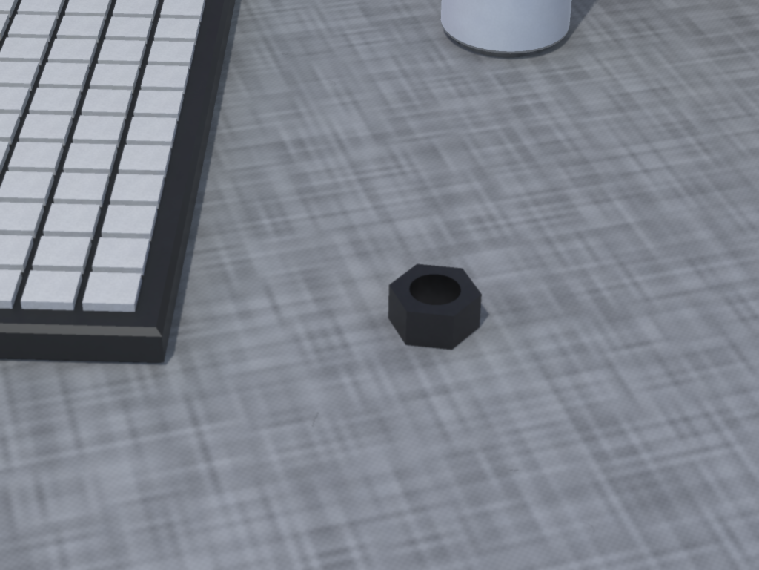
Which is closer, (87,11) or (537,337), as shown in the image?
(537,337)

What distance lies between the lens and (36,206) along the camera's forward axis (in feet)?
1.851

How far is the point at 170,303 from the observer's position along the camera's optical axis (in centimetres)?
53.4

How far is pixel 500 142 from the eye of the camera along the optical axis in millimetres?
634

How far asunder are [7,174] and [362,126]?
13.8cm

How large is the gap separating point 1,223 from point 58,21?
14.6 centimetres

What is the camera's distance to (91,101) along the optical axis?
2.033ft

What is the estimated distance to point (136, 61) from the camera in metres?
0.645

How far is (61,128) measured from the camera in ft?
1.983

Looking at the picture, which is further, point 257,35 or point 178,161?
point 257,35

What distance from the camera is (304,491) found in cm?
48.1

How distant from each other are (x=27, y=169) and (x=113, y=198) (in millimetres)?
37

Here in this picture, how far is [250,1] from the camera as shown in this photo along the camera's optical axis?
72.2cm

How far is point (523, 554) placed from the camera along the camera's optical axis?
0.463m

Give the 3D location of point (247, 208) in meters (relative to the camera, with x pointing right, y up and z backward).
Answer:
(-0.046, 0.027, -0.596)

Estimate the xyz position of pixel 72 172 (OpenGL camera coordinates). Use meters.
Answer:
(-0.106, 0.039, -0.585)

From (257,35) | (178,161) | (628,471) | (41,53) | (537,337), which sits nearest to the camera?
(628,471)

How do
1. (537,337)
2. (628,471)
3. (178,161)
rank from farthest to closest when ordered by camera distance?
(178,161) → (537,337) → (628,471)

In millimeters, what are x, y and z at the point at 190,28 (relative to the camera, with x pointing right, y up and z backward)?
(-74, 101, -666)

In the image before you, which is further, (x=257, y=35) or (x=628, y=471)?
(x=257, y=35)

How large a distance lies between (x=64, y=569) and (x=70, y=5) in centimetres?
29.6

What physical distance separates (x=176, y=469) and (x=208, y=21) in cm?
24.7

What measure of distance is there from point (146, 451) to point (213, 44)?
0.722 ft
